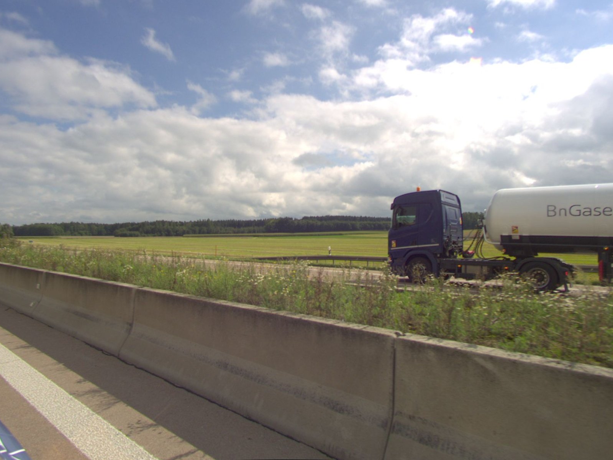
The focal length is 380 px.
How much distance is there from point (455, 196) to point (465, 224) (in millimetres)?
1017

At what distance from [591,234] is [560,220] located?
2.75 ft

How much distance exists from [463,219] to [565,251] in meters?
3.04

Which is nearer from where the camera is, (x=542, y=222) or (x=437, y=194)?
(x=542, y=222)

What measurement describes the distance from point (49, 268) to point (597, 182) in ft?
47.8

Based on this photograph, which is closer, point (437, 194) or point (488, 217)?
point (488, 217)

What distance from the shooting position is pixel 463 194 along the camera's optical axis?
13.5m

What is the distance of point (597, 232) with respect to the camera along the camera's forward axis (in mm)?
11455

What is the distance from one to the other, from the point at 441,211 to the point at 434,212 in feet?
0.90

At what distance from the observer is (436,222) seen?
14.0 meters

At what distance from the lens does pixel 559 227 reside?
1191cm

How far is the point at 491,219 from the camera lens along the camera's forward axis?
42.4ft

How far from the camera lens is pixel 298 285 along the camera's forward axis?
1310 centimetres

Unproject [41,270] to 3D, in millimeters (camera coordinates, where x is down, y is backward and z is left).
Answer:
(761, -7102, 5081)

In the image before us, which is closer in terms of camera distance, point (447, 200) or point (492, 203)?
point (492, 203)

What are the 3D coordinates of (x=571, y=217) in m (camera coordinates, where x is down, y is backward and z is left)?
(-0.37, -11.73, -7.84)

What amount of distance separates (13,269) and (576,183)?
50.9ft

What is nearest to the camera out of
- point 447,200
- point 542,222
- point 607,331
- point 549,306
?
point 607,331

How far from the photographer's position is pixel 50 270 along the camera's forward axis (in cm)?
711

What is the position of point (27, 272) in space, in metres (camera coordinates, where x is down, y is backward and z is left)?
(0.84, -7.44, 5.61)

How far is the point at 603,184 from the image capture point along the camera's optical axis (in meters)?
11.6

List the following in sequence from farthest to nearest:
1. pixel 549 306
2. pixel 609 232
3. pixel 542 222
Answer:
pixel 542 222 → pixel 609 232 → pixel 549 306

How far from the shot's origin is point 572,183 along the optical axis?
479 inches
